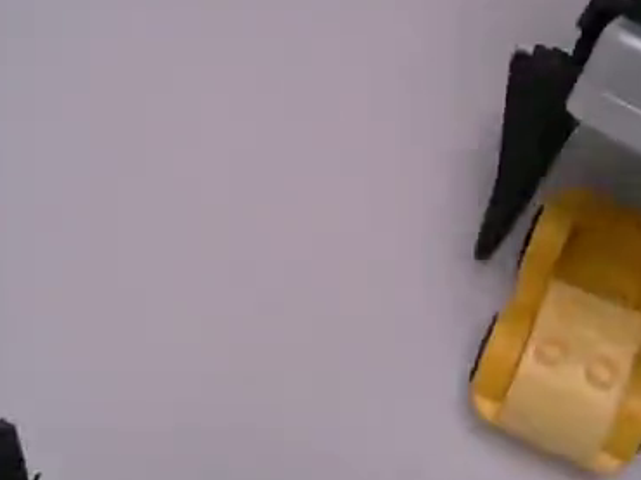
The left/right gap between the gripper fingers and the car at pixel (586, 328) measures 2.9 inches right.
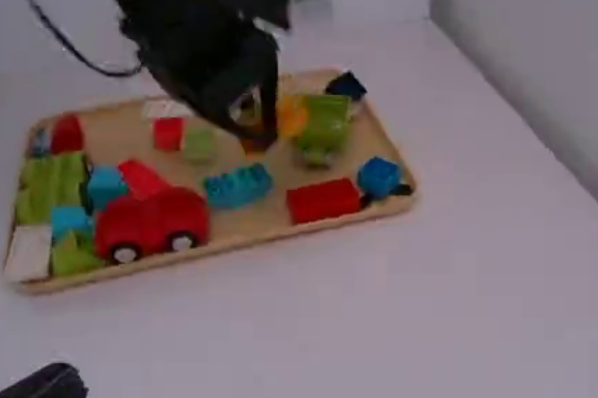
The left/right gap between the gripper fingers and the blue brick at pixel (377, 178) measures 1.2 inches right.
